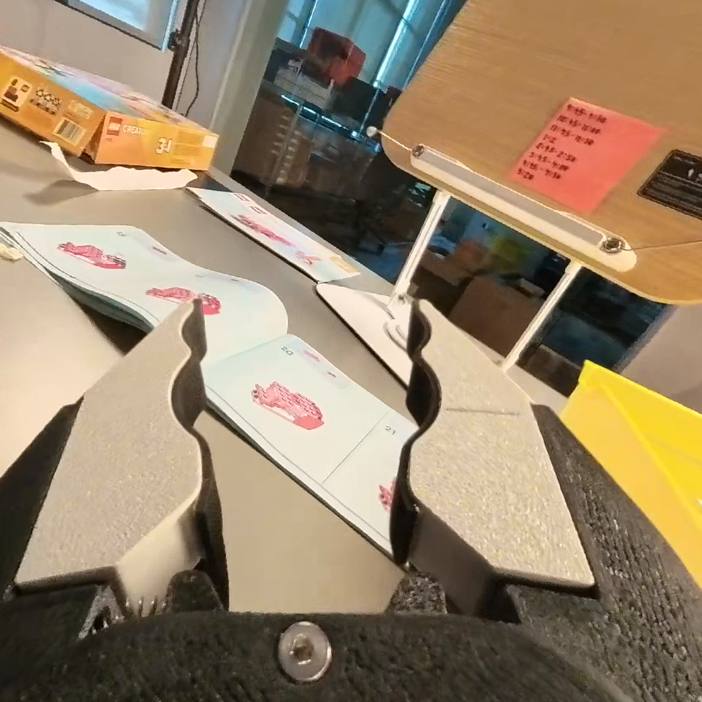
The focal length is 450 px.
(1) How do the white stand at pixel <628, 52> and the orange box at pixel <99, 115> compare, which is closer to the camera? Tell me briefly.
Solution: The white stand is closest.
(2) camera to the spot at pixel <527, 16> distance pls
Tell me briefly.
Solution: About 42.2 centimetres from the camera.
(3) The spot at pixel <365, 519> or the spot at pixel <368, 339>, which one's closer? Tell me briefly.
Solution: The nearer one is the spot at pixel <365, 519>.
(4) Estimate the camera's range to the spot at pixel <212, 531>. Tell me briefly.
Solution: Depth: 17.5 centimetres.
(5) From the viewpoint of this shot, is the spot at pixel <68, 159> under 30 centimetres away? (yes/no)
Solution: No.
(6) Can you tell if the spot at pixel <415, 451> is closer to the camera than the spot at pixel <212, 327>? (yes/no)
Solution: Yes.
